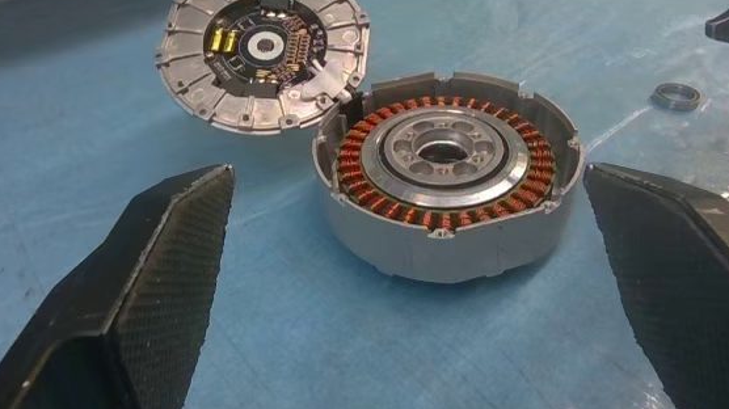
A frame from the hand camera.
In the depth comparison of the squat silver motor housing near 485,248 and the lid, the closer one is the squat silver motor housing.
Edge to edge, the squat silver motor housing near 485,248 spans 3.6 inches.
